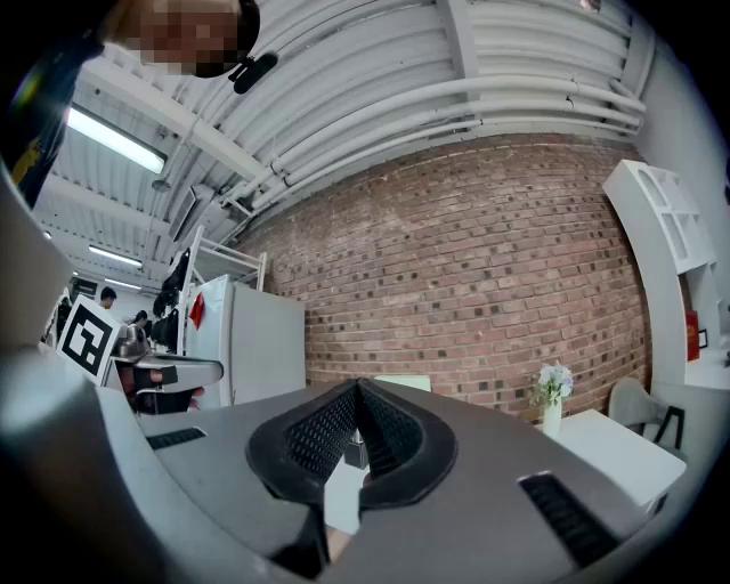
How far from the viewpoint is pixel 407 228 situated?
947 millimetres

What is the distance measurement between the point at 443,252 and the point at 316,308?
2.728ft

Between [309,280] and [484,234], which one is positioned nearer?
[484,234]

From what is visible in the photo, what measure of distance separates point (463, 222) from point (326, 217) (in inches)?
37.00

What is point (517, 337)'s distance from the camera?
2.035ft

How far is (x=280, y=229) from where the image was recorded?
1.45 metres

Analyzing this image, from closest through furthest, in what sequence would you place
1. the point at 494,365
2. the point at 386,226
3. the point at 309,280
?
the point at 494,365
the point at 386,226
the point at 309,280

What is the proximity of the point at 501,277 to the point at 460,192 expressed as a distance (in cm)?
55.2

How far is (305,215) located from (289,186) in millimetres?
267

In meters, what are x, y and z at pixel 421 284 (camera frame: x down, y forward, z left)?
(-0.043, 0.859, -0.294)

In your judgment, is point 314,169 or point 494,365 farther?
point 314,169

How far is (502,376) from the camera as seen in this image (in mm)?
613

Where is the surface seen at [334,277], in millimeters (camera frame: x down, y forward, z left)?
(-97, 1085, 189)

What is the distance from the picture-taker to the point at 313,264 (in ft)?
3.90

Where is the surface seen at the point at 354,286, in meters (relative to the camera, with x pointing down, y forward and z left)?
(-0.036, 1.018, 0.061)

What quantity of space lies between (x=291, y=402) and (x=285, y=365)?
36.18 inches

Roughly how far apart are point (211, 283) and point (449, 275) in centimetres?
114.1

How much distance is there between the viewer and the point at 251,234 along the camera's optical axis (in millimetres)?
1683

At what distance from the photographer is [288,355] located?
2.848ft

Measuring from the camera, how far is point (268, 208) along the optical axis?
5.278 feet

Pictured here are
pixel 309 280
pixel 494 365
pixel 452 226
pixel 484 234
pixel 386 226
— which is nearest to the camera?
pixel 494 365

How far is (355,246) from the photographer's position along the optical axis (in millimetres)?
1068

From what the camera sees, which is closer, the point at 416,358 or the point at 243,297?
the point at 243,297
